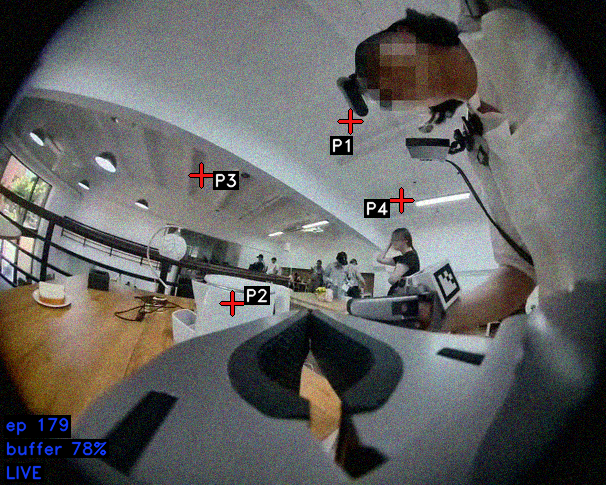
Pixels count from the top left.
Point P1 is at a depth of 6.7 feet.
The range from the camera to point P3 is 12.9 feet.
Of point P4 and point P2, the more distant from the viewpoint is point P4.
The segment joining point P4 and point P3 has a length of 20.8 feet.
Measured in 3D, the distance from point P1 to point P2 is 10.1 feet.
